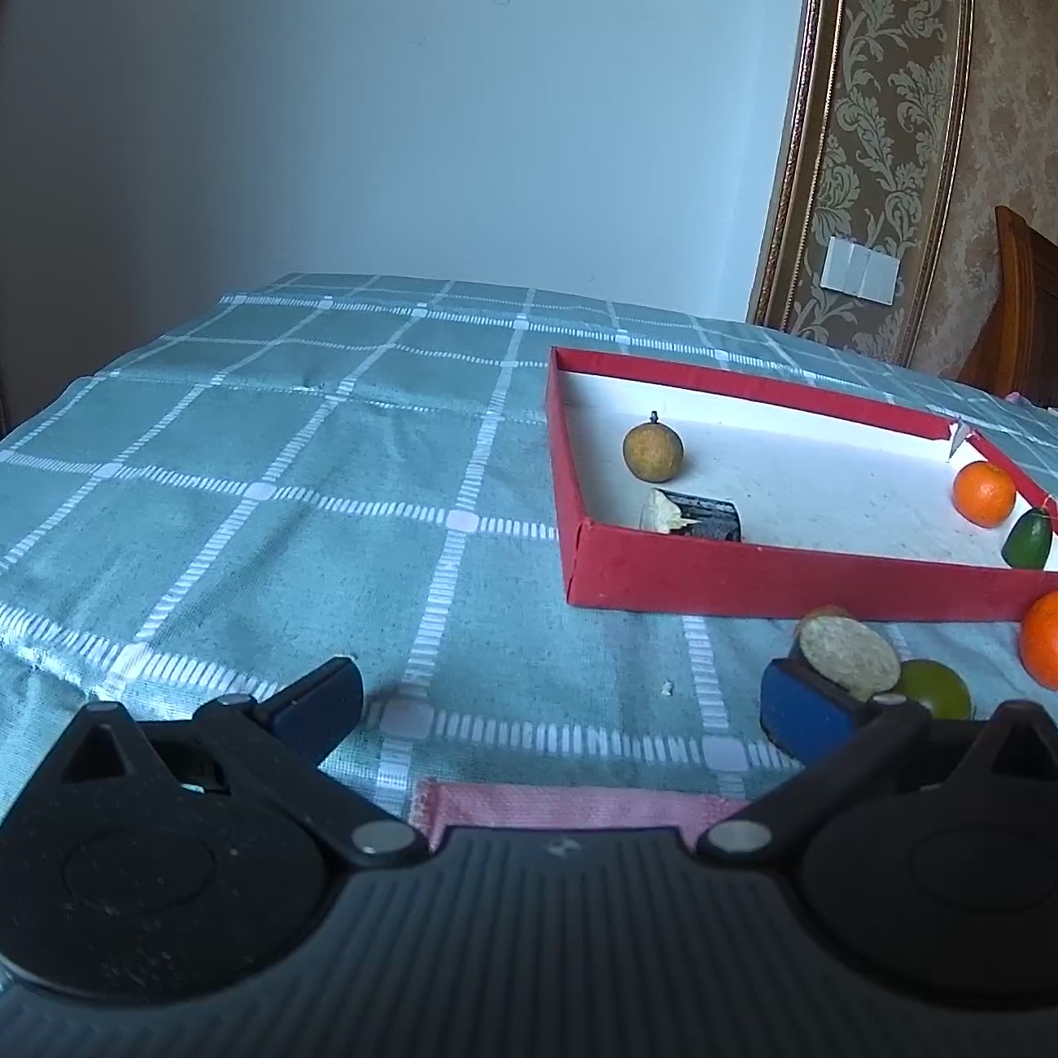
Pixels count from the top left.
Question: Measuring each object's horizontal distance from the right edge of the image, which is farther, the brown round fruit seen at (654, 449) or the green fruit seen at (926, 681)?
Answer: the brown round fruit

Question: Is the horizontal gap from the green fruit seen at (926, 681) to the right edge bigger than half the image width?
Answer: no

